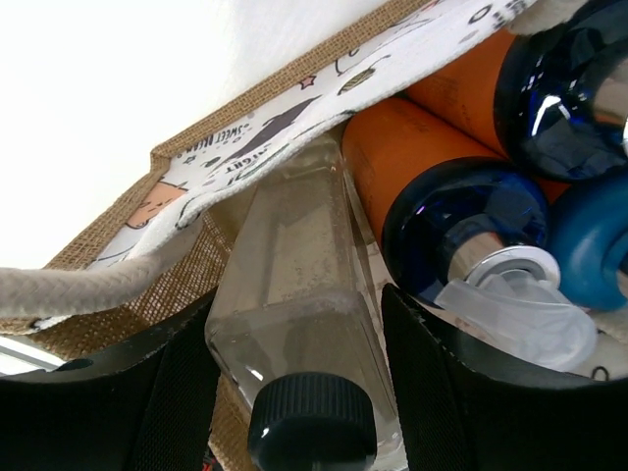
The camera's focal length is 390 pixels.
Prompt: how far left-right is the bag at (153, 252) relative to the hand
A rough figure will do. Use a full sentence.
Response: Measured sideways from the fingers, the position of the bag at (153, 252) is 4 cm left.

